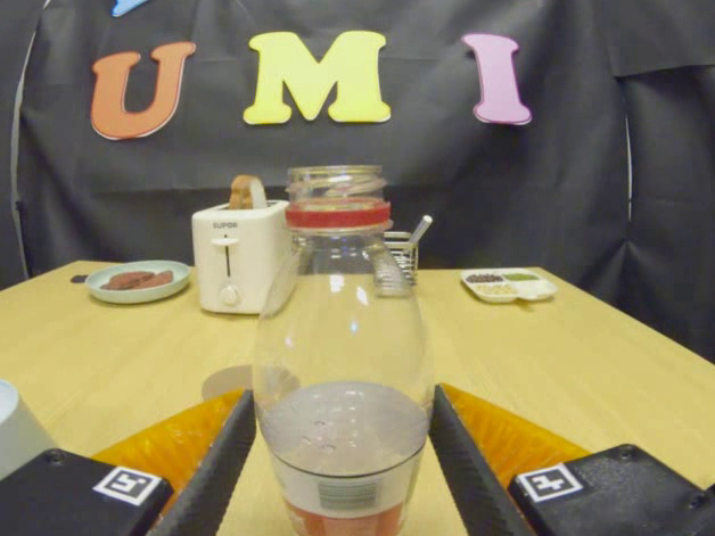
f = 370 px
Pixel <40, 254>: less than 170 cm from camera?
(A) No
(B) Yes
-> B
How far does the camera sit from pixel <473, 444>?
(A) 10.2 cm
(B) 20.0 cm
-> A
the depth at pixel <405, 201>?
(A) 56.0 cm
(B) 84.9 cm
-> B
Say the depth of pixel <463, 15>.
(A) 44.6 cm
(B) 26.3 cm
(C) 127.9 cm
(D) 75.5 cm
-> D
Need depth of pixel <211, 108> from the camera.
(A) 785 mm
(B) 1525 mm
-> A
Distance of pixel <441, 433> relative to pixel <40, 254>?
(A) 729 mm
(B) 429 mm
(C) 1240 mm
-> C
